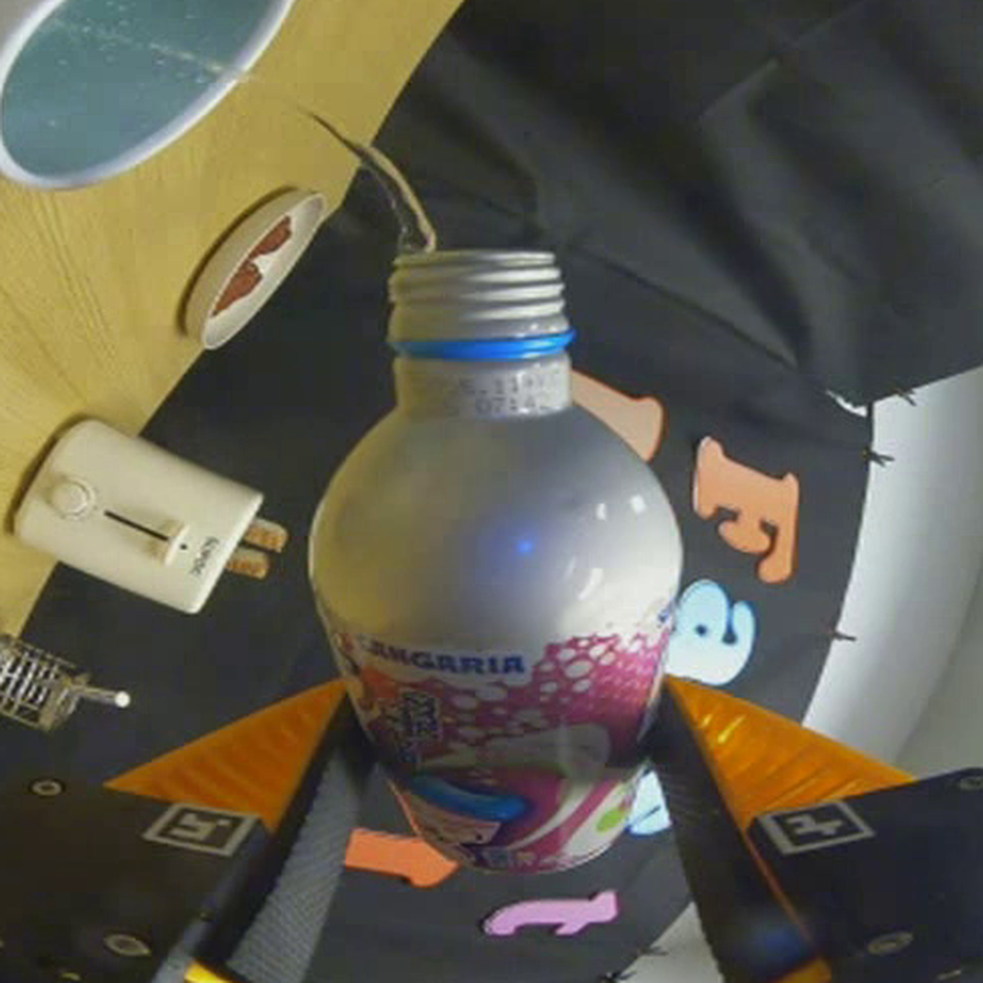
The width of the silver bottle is 2.4in.
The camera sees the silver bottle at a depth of 3.7in.
